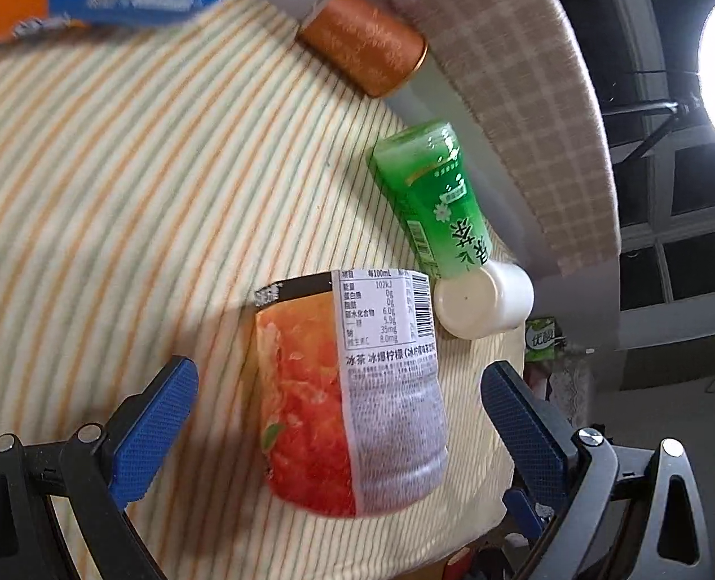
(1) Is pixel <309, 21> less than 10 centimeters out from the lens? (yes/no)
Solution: No
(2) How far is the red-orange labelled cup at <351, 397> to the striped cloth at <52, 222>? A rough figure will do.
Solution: 13 centimeters
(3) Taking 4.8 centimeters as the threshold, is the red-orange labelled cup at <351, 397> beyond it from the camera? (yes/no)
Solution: Yes
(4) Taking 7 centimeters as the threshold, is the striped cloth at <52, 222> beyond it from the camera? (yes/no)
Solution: Yes
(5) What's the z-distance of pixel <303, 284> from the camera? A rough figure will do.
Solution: 12 centimeters
